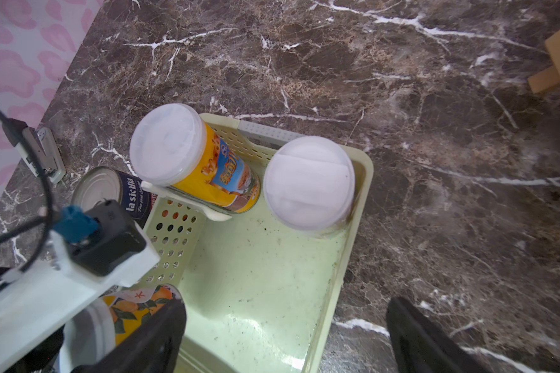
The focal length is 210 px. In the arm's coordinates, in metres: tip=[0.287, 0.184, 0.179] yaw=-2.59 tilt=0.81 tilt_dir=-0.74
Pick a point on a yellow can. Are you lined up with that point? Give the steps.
Yellow can: pixel (181, 156)
Going straight down, the gripper lands at: (324, 281)
Offset right in the image ~ -0.090 m
Offset up in the image ~ 0.093 m
Image right, in the arm's axes = (cos(yaw), sin(yaw)) = (cos(-2.59), sin(-2.59)) = (-0.852, -0.524)
Image up, in the arm's axes = (-sin(yaw), cos(yaw)) = (0.524, -0.852)
Move = offset right * image right + offset up * image up = -0.090 * (-0.852, -0.524) + 0.093 * (0.524, -0.852) = (0.125, -0.032) m
Target = tip + move = (0.287, 0.184) + (0.125, -0.032) = (0.412, 0.152) m
Length of the move = sqrt(0.125**2 + (-0.032)**2) = 0.129 m
Lined up (within 0.02 m)? 0.129 >= 0.02, so no
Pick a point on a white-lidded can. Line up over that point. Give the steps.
White-lidded can: pixel (309, 174)
Going straight down, the gripper lands at: (324, 281)
Offset right in the image ~ 0.007 m, after correcting for the viewing angle (in raw pixels, the point is left of the landing spot)
Offset up in the image ~ 0.076 m
Image right, in the arm's axes = (cos(yaw), sin(yaw)) = (cos(-2.59), sin(-2.59)) = (-0.852, -0.524)
Image up, in the arm's axes = (-sin(yaw), cos(yaw)) = (0.524, -0.852)
Move = offset right * image right + offset up * image up = 0.007 * (-0.852, -0.524) + 0.076 * (0.524, -0.852) = (0.034, -0.068) m
Target = tip + move = (0.287, 0.184) + (0.034, -0.068) = (0.321, 0.116) m
Length of the move = sqrt(0.034**2 + (-0.068)**2) = 0.076 m
Already lined up (within 0.02 m)? 0.076 >= 0.02, so no
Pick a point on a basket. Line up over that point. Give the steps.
Basket: pixel (257, 276)
Going straight down, the gripper lands at: (324, 281)
Offset right in the image ~ -0.083 m
Offset up in the image ~ 0.004 m
Image right, in the arm's axes = (cos(yaw), sin(yaw)) = (cos(-2.59), sin(-2.59)) = (-0.852, -0.524)
Image up, in the arm's axes = (-sin(yaw), cos(yaw)) = (0.524, -0.852)
Move = offset right * image right + offset up * image up = -0.083 * (-0.852, -0.524) + 0.004 * (0.524, -0.852) = (0.073, 0.040) m
Target = tip + move = (0.287, 0.184) + (0.073, 0.040) = (0.360, 0.224) m
Length of the move = sqrt(0.073**2 + 0.040**2) = 0.083 m
Already lined up (within 0.02 m)? 0.083 >= 0.02, so no
